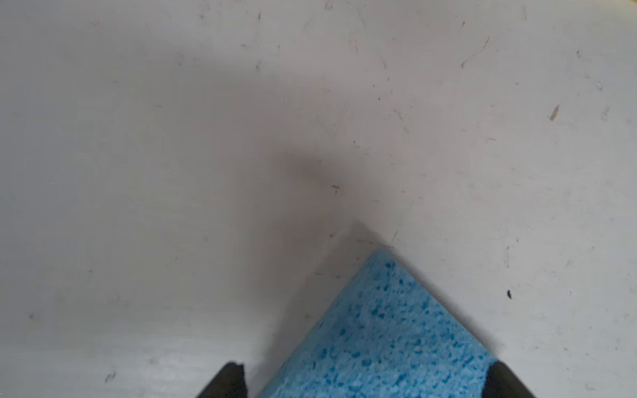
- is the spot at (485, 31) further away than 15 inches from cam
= No.
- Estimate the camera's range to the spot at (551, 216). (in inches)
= 6.2
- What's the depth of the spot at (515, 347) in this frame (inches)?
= 6.2
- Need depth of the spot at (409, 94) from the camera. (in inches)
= 6.0
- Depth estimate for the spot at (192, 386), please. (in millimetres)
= 149
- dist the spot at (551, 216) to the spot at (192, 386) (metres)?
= 0.170
